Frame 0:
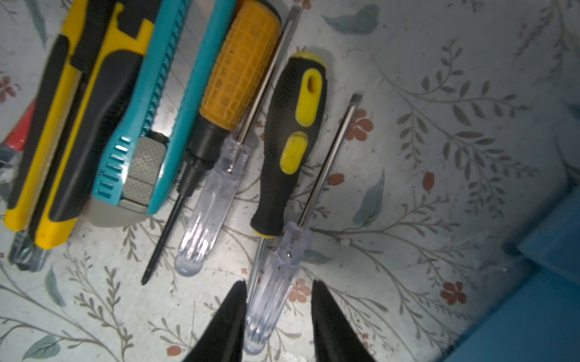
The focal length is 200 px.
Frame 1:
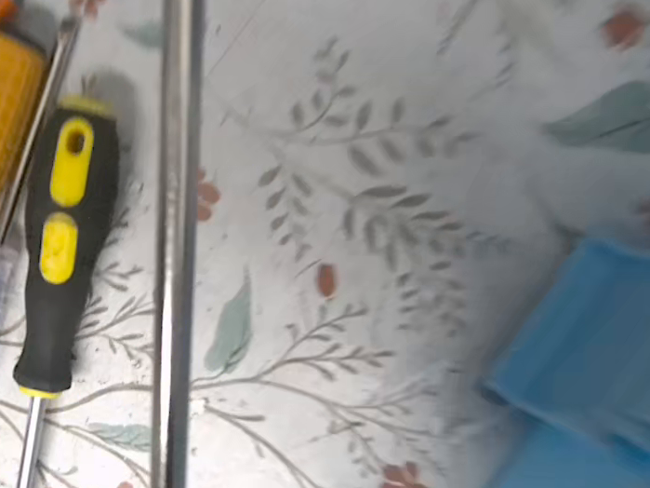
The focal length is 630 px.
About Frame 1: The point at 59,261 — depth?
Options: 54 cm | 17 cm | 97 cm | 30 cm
17 cm
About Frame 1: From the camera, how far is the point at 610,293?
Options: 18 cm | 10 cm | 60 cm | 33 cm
18 cm
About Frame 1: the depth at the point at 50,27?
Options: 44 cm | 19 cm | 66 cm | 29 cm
19 cm
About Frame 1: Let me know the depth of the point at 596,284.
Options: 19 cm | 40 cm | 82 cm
19 cm
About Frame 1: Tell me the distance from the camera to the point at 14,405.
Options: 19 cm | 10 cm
19 cm
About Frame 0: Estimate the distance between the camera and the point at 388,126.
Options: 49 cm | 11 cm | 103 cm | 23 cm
11 cm
